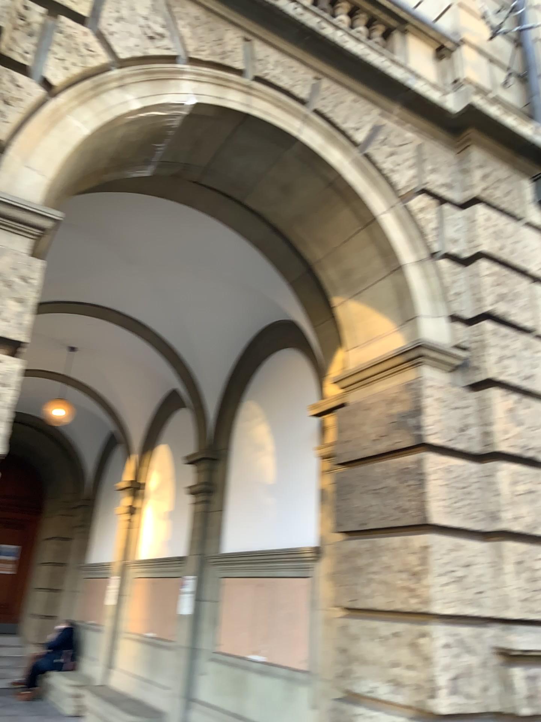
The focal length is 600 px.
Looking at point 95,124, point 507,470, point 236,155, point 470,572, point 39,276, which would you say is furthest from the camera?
point 236,155

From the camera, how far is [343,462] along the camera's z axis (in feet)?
15.0

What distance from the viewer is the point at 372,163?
4453 mm

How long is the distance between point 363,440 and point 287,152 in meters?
2.18

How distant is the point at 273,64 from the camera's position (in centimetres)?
420

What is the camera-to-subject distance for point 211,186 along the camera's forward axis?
4.73m

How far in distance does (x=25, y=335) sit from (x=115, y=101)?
153 cm

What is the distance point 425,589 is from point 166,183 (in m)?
3.31

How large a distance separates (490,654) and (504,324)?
219 cm

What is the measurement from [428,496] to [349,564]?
2.96 ft

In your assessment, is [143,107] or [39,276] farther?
[143,107]

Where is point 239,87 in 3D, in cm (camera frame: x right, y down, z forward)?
(-20, -178, 399)

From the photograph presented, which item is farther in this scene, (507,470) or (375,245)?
(375,245)

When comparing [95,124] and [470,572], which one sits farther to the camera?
[470,572]

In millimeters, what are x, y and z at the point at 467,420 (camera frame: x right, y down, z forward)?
(1372, 462, 4129)

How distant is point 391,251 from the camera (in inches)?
175

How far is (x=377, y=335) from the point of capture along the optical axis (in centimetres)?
464

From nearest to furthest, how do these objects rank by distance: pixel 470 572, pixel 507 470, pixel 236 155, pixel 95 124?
pixel 95 124, pixel 470 572, pixel 507 470, pixel 236 155

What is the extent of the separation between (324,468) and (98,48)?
10.9 feet

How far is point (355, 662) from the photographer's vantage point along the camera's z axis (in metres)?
3.96

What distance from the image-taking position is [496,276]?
4469mm

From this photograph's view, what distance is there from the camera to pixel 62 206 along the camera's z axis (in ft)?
11.4

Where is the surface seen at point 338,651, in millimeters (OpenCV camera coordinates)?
(478, 2072, 4152)
